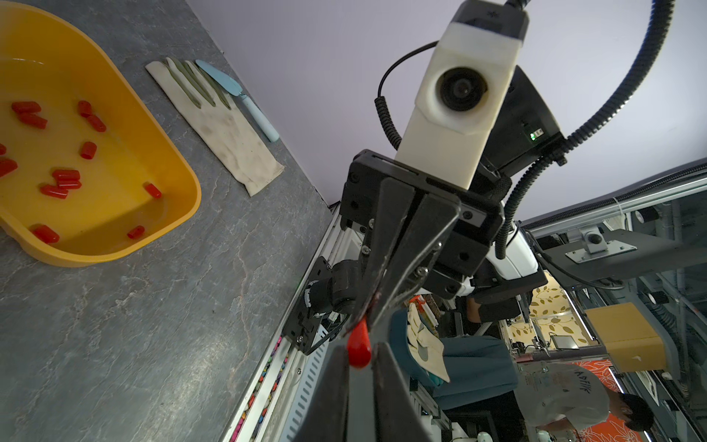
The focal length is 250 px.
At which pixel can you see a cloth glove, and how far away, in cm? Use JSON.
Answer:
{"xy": [222, 122], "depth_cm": 47.7}

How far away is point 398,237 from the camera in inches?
4.69

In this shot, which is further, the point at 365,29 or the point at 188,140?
the point at 365,29

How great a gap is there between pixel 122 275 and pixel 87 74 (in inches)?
9.16

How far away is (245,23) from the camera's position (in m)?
0.55

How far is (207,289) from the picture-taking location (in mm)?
364

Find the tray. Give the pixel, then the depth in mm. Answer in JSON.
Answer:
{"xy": [183, 214], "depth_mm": 311}

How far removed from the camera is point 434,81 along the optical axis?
0.336ft

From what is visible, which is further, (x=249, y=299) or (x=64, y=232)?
(x=249, y=299)

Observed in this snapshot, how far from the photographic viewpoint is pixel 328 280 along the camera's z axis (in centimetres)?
50.3

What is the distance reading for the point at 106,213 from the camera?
295mm

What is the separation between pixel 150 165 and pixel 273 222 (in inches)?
8.71

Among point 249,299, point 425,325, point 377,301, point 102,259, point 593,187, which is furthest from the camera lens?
point 425,325

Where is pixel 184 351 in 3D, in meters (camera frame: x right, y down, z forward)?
(-0.220, 0.159, 0.317)

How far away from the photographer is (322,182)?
723 millimetres

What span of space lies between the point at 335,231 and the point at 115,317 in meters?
0.48

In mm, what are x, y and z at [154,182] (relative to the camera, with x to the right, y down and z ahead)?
(-283, -47, 347)

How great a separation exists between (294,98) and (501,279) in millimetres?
572

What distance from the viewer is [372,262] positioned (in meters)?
0.11
